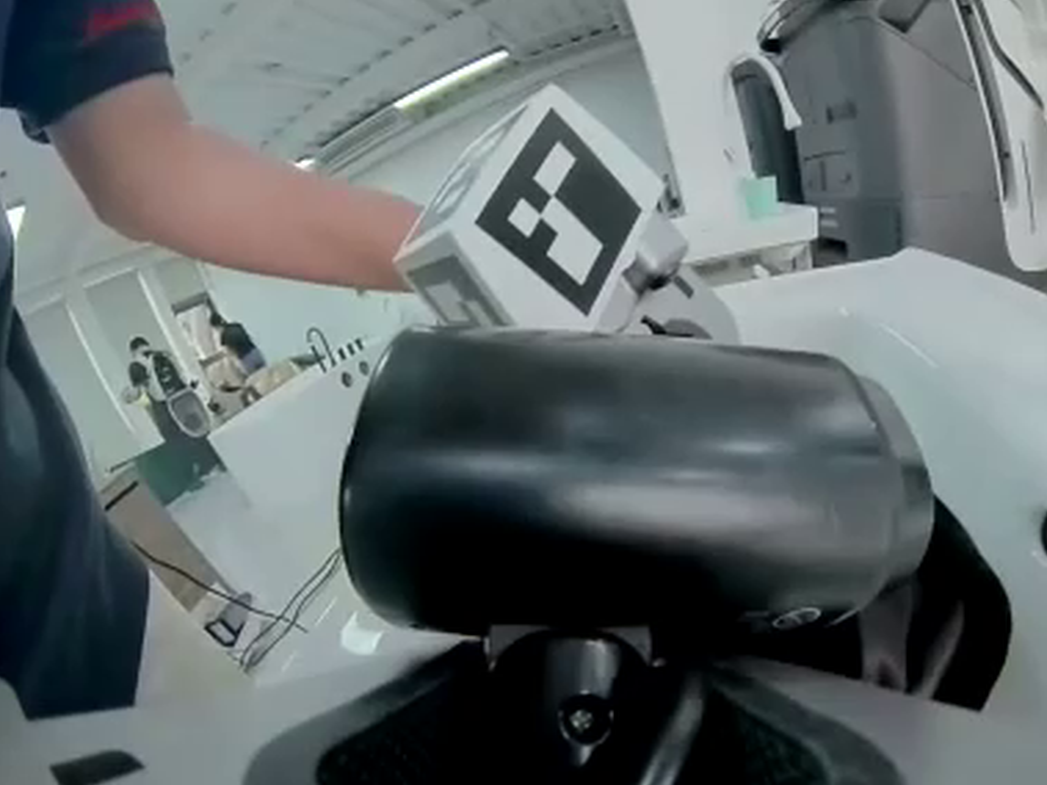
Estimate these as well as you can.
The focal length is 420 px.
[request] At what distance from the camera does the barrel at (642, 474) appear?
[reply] Around 8.0 cm.
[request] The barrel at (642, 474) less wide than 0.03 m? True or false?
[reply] False
